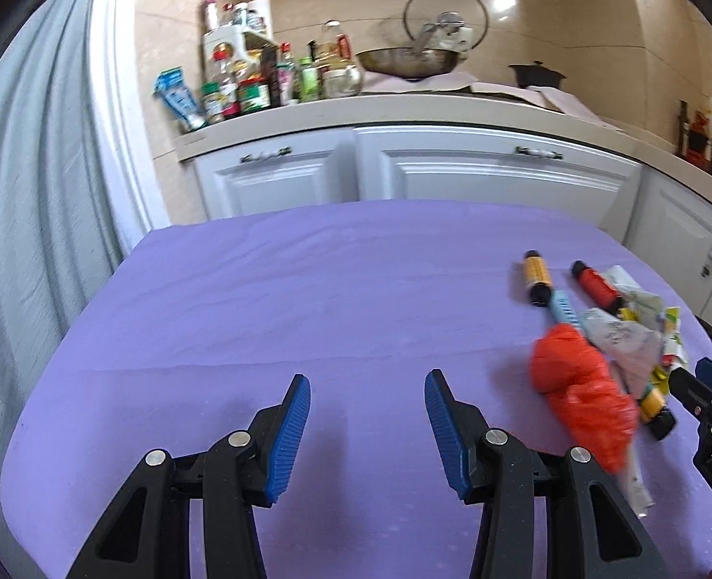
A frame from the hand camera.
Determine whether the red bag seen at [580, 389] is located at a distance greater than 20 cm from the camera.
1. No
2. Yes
1
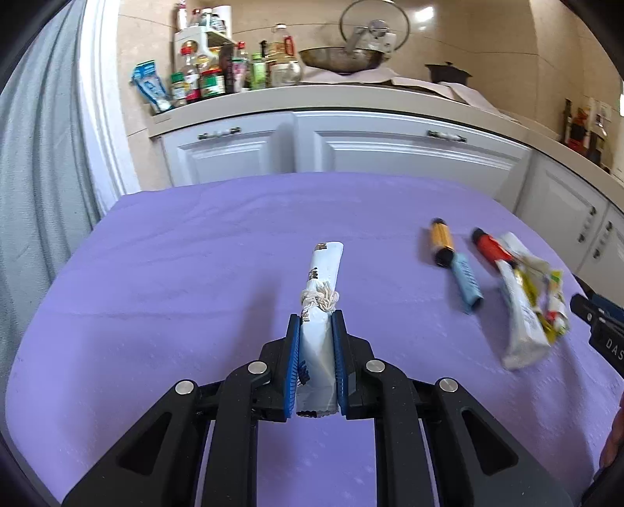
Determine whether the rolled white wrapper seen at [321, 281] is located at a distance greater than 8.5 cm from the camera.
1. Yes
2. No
1
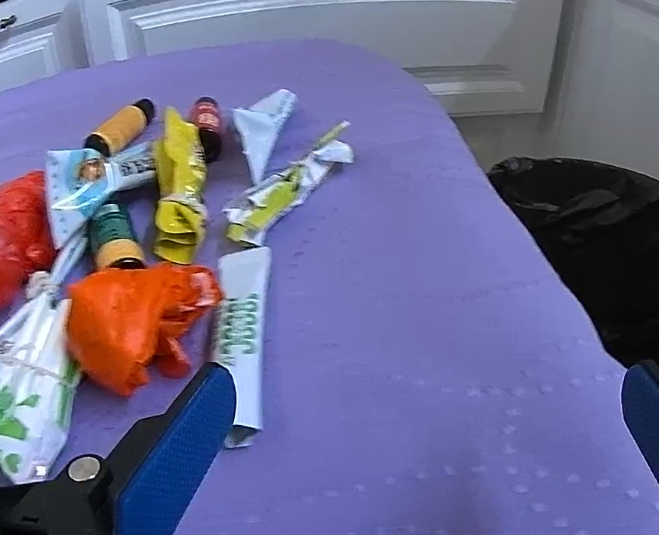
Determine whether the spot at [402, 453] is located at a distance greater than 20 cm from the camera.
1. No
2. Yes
1
